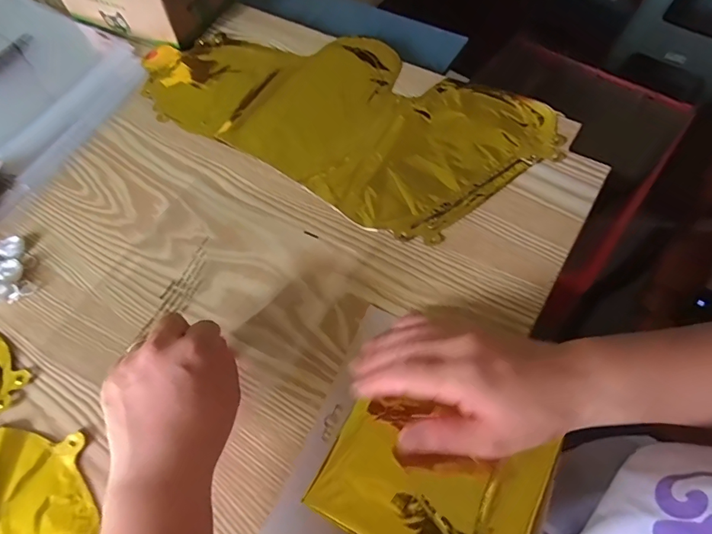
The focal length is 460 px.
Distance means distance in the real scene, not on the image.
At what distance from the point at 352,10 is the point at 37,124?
408mm

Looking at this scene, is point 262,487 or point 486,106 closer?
point 262,487

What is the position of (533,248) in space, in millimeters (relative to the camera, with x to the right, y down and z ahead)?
(154, -16, 400)

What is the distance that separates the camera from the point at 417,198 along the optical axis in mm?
430

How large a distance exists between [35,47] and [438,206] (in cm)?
55.1

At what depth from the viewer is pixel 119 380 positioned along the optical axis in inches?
10.70

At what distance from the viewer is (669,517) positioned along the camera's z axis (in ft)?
0.737

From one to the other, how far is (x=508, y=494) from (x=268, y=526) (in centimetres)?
15.9

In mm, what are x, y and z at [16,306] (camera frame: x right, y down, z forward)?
(-297, 34, 402)

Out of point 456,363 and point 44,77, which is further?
point 44,77

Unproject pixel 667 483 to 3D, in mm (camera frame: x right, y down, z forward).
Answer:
(164, 114, 242)

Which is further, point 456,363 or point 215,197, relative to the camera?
point 215,197

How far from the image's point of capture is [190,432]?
260 millimetres

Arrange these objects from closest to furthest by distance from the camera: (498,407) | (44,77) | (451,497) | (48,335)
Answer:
(498,407) < (451,497) < (48,335) < (44,77)

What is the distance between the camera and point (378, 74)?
52.1 centimetres

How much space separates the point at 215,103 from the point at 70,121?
164 millimetres

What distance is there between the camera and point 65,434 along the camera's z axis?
344mm

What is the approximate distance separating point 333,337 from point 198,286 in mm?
128

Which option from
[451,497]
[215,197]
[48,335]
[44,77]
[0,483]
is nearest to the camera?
[451,497]

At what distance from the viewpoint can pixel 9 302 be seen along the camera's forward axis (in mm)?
402

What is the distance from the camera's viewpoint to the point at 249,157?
1.547ft

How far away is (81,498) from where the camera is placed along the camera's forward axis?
0.321m

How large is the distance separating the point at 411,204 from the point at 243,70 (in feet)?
0.910
